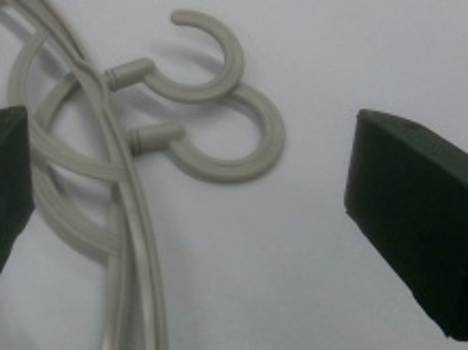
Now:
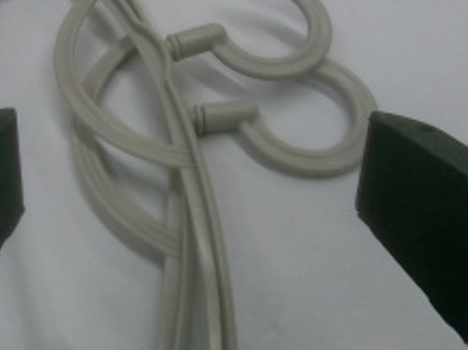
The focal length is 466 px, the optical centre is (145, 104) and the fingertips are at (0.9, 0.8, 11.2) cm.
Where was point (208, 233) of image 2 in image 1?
[142, 234]
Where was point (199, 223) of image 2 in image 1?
[135, 226]
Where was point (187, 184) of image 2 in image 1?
[124, 194]
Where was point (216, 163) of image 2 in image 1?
[149, 177]
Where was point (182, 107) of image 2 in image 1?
[118, 130]
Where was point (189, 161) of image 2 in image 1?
[125, 175]
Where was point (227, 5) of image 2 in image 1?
[156, 41]
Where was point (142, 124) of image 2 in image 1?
[86, 147]
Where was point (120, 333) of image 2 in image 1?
[73, 322]
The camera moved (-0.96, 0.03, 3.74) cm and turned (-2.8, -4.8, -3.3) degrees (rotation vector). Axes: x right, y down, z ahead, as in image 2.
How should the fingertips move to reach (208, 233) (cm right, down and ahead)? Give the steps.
In image 1: (142, 234)
Lens distortion: small
Without the rotation = (142, 234) rotated by (2.8, 4.8, 3.3) degrees = (174, 211)
Shift in x = 174 - 208 = -34 px
Pixels from centre = 174 - 145 = 29 px
Depth = (focal length * move right - pixels from centre * move ahead) / shift = (466 * (-0.96) - 29 * 3.74) / (-34) = (-447.36 - 108.46) / (-34) = -555.82 / (-34) = 16.3 cm
Right of the camera = (x - centre x) * depth / focal length = (208 - 145) * 16.3 / 466 = 2.2 cm
Down from the camera = (y - centre y) * depth / focal length = (233 - 104) * 16.3 / 466 = 4.5 cm
From the fingertips = (right, down, depth) - fingertips = (2.2, 4.5, 16.3) - (0.9, 0.8, 11.2) = (1.3, 3.7, 5.1) cm
Between the fingers? no
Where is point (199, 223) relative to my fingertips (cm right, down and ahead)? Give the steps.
In image 1: (135, 226)
Lens distortion: small
Without the rotation = (135, 226) rotated by (2.8, 4.8, 3.3) degrees = (168, 202)
Shift in x = 168 - 199 = -31 px
Pixels from centre = 168 - 145 = 23 px
Depth = (focal length * move right - pixels from centre * move ahead) / shift = (466 * (-0.96) - 23 * 3.74) / (-31) = (-447.36 - 86.02) / (-31) = -533.38 / (-31) = 17.2 cm
Right of the camera = (x - centre x) * depth / focal length = (199 - 145) * 17.2 / 466 = 2.0 cm
Down from the camera = (y - centre y) * depth / focal length = (223 - 104) * 17.2 / 466 = 4.4 cm
From the fingertips = (right, down, depth) - fingertips = (2.0, 4.4, 17.2) - (0.9, 0.8, 11.2) = (1.1, 3.6, 6.0) cm
Between the fingers? no
